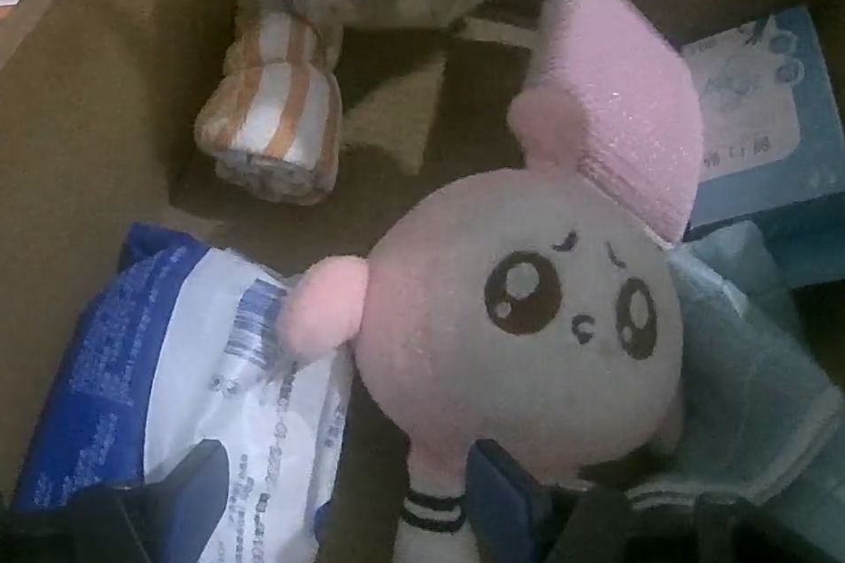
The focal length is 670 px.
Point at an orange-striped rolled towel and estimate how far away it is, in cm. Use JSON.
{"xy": [274, 119], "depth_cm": 22.2}
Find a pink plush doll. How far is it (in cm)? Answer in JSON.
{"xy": [529, 333], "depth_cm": 15.4}
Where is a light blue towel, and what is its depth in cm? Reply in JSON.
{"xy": [788, 432], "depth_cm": 15.4}
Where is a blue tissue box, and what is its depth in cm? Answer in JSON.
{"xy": [770, 137], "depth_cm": 21.8}
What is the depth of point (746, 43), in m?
0.246
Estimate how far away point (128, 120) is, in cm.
19.7
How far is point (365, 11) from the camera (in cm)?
23.7
